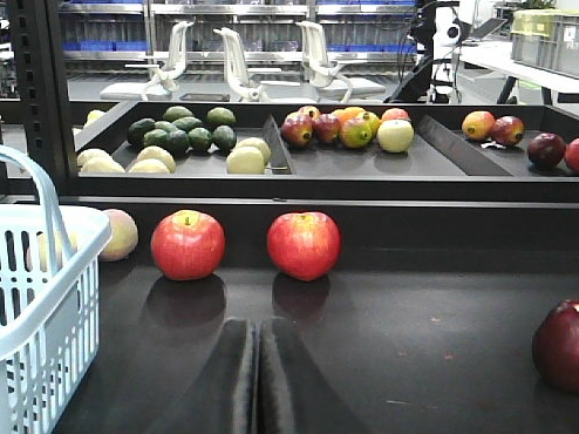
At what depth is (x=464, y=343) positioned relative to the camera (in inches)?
25.36

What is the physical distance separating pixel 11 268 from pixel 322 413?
0.60 meters

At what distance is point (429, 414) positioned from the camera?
53.1cm

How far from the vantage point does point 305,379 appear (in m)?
0.09

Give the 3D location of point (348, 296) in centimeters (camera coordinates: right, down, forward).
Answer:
(7.4, 10.1, 74.0)

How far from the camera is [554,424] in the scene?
52.5cm

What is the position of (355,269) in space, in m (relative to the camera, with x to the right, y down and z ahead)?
(0.091, 0.073, 0.814)

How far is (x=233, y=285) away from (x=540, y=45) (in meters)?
2.09

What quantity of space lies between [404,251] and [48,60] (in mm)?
594

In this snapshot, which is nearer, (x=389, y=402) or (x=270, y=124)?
(x=389, y=402)

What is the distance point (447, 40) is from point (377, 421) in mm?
1958

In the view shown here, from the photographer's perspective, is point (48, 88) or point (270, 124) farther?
point (270, 124)

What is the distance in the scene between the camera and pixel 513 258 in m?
0.86

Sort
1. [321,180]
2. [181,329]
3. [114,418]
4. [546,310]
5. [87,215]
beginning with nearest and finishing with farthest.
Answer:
[114,418] → [87,215] → [181,329] → [546,310] → [321,180]

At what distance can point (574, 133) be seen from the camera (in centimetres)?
144.4

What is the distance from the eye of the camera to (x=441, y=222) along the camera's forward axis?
0.87 metres

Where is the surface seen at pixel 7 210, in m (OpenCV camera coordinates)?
(-0.288, -0.006, 0.581)

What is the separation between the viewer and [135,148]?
1.36 metres

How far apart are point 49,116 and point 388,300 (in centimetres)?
55.1

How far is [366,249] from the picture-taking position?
0.88 m

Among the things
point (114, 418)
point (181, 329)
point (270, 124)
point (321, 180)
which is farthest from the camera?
point (270, 124)

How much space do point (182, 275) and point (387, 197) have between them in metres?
0.39

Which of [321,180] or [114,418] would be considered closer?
[114,418]
